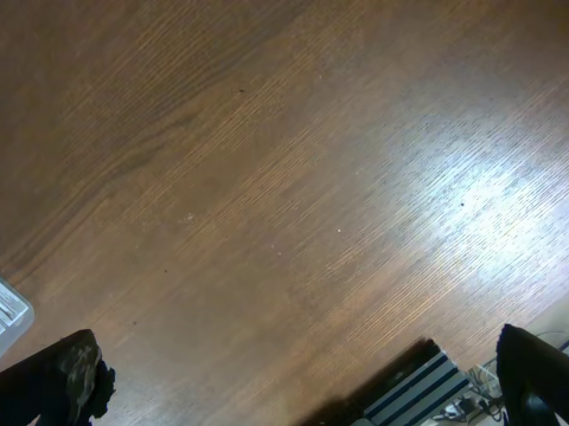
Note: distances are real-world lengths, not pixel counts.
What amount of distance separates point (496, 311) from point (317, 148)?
0.832 feet

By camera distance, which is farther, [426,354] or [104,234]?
[426,354]

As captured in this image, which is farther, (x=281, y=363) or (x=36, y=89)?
(x=281, y=363)

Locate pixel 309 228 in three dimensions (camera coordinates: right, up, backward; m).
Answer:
(0.024, -0.015, -0.356)

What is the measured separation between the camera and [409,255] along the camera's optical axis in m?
0.370

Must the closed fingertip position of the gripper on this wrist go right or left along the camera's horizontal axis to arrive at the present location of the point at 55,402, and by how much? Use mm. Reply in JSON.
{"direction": "left", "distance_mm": 43}

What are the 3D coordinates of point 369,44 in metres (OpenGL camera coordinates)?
(0.070, 0.140, -0.317)

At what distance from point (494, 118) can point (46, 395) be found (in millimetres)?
375

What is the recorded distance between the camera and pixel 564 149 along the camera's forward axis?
35.3 cm

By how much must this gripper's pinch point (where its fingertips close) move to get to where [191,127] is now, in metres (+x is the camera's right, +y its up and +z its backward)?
(-0.078, 0.107, -0.229)

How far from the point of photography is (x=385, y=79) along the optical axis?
32.5 centimetres

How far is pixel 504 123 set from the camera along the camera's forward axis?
34.3 cm

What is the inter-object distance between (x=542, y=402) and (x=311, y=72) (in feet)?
0.957

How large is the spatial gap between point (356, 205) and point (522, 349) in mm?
277

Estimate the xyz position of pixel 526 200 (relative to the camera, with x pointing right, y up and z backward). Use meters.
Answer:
(0.231, 0.012, -0.364)

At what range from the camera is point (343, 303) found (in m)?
0.379

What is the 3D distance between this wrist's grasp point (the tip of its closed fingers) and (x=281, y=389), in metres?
0.342

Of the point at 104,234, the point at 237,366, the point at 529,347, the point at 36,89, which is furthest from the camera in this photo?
the point at 237,366

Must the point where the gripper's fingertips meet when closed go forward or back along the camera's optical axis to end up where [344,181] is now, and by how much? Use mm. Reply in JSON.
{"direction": "forward", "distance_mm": 252}

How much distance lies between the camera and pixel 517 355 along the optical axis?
3.13 inches

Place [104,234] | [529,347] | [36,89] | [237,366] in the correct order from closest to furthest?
[529,347], [36,89], [104,234], [237,366]

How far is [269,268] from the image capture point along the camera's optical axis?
0.364m

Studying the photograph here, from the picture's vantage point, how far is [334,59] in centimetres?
31.8

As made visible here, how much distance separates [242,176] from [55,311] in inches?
8.62

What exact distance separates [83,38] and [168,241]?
0.179 metres

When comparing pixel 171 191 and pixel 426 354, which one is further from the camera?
pixel 426 354

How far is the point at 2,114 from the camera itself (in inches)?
12.18
